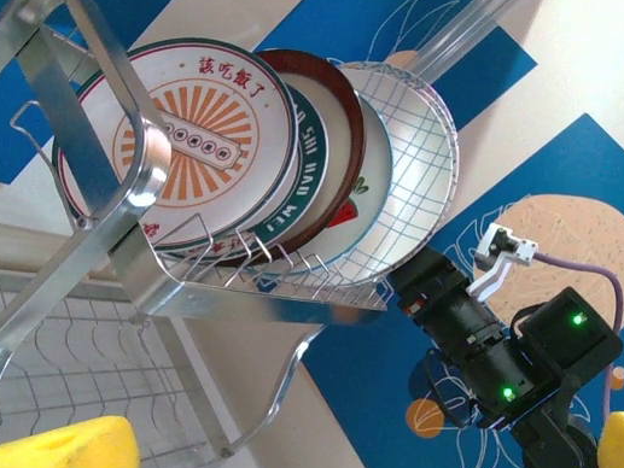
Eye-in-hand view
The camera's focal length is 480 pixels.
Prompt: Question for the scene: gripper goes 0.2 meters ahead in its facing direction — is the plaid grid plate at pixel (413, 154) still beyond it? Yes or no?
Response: yes

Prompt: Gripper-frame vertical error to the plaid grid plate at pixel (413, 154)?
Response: down by 0.041 meters

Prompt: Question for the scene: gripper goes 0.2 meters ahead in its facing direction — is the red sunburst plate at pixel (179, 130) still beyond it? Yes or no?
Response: yes

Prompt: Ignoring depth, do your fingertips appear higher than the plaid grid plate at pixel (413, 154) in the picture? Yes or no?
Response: no

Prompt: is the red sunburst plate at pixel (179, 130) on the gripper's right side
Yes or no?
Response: no

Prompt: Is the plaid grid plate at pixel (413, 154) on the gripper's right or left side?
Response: right

